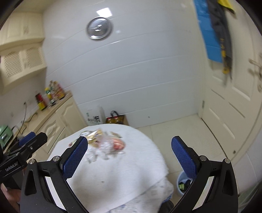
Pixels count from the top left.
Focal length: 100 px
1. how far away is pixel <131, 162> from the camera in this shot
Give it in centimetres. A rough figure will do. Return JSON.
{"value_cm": 29}
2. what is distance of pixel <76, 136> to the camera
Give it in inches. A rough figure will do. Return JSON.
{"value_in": 19}
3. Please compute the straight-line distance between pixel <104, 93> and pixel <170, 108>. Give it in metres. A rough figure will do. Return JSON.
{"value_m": 0.88}
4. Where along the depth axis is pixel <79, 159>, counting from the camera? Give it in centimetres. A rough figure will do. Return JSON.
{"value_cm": 8}
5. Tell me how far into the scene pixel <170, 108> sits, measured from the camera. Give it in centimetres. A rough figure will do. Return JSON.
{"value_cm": 127}
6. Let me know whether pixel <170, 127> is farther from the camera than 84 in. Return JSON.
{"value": false}
